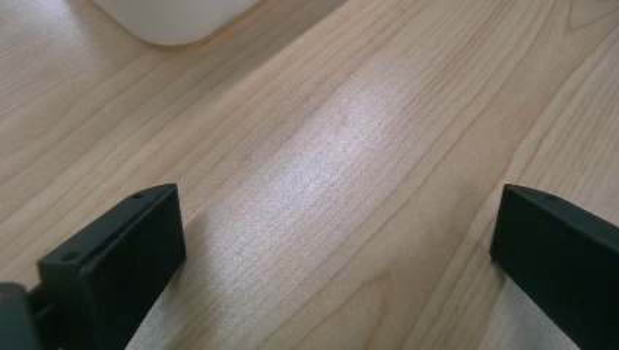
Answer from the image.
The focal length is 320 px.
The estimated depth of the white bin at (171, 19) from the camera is 11.3 cm.
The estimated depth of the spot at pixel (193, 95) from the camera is 12.3 cm.
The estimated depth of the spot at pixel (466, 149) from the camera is 11.2 cm.
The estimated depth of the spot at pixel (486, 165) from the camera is 11.0 cm.
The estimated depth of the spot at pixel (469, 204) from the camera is 10.3 cm.
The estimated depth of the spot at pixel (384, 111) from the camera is 11.9 cm.
